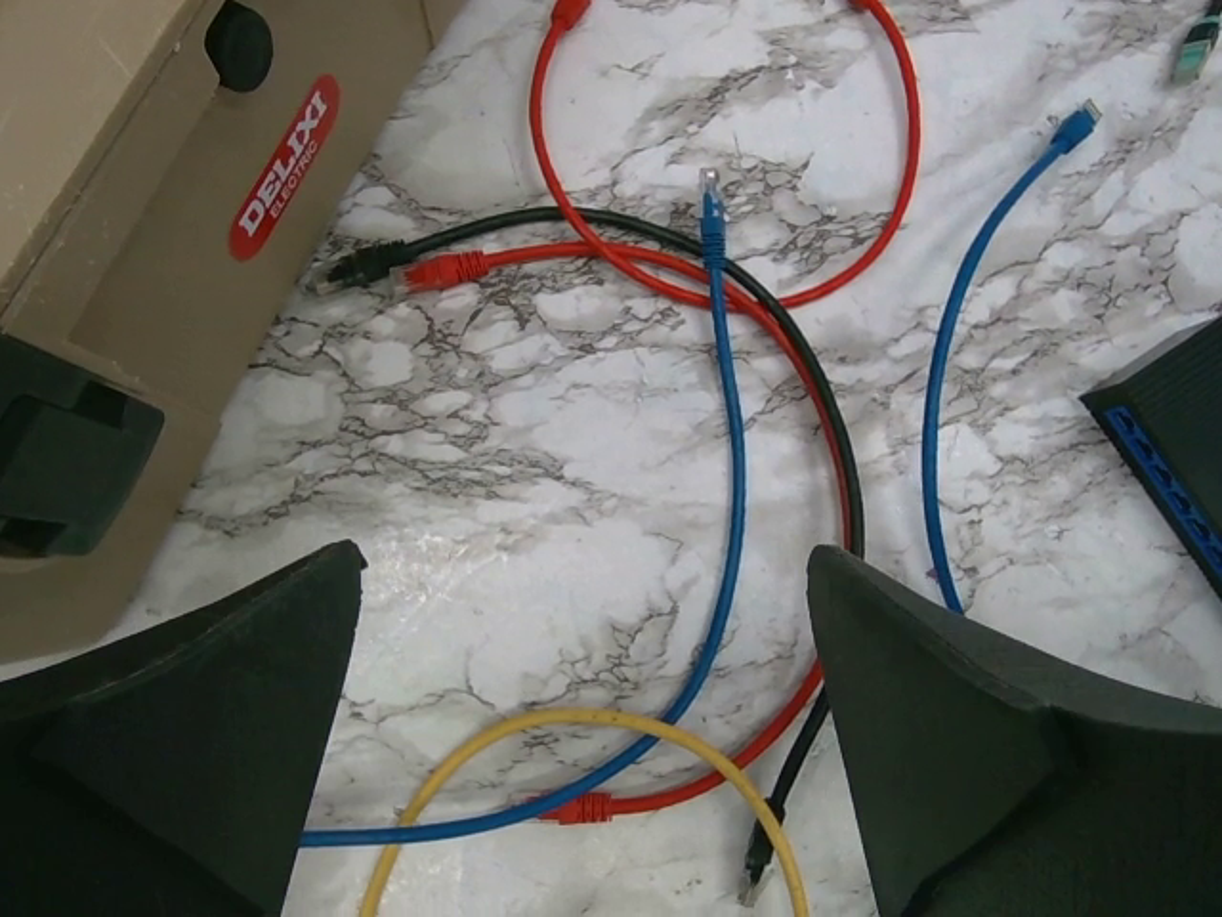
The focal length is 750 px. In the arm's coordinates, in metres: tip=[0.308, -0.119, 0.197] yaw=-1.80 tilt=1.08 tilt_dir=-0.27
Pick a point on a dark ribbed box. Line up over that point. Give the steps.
Dark ribbed box: pixel (1159, 409)
Spot straight below the gripper: (571, 595)
Gap right in the picture: about 0.262 m
Gap up in the picture: about 0.081 m
Picture right, in the arm's axes = (cos(yaw), sin(yaw)) = (cos(-1.80), sin(-1.80)) = (-0.227, -0.974)
Picture up, in the arm's axes = (-sin(yaw), cos(yaw)) = (0.974, -0.227)
Move = gap right * picture right + gap up * picture up = 0.262 * (-0.227, -0.974) + 0.081 * (0.974, -0.227) = (0.019, -0.274) m
Goal = tip + move = (0.308, -0.119) + (0.019, -0.274) = (0.327, -0.393) m
Length of the move = sqrt(0.019^2 + (-0.274)^2) = 0.275 m
Lined up already (within 0.02 m)? 0.275 >= 0.02, so no
